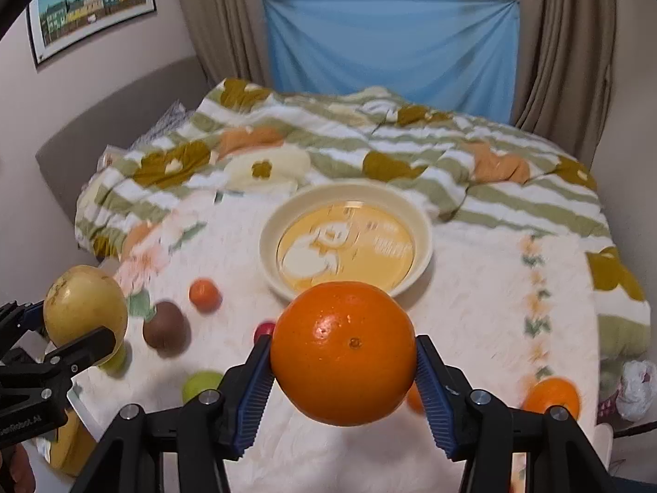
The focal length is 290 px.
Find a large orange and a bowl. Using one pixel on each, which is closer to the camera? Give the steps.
Large orange: at (343, 349), depth ≈ 8.9 cm
Bowl: at (359, 230), depth ≈ 35.3 cm
Depths: 8.9 < 35.3
Closer to the camera: large orange
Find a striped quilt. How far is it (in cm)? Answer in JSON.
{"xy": [477, 173], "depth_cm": 71.0}
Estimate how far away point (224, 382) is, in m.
0.081
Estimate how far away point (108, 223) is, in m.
0.769
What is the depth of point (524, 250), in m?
0.324
